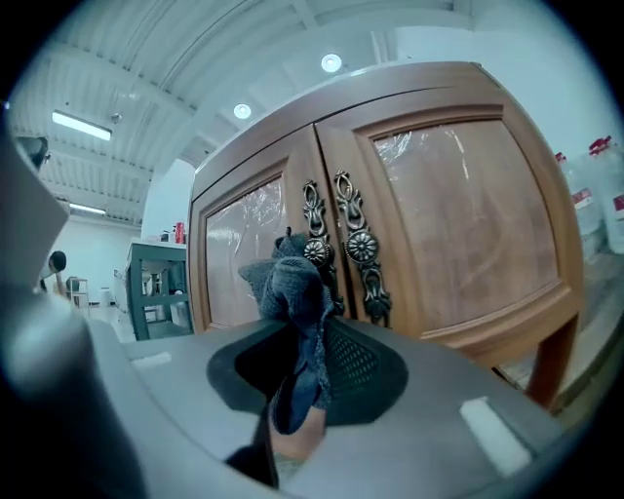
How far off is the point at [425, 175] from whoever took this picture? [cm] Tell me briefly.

Roughly 10.3 centimetres from the viewpoint.

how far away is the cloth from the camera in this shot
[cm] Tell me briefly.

It's roughly 9.5 centimetres from the lens.

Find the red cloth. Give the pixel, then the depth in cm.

The camera can't see the red cloth from here.

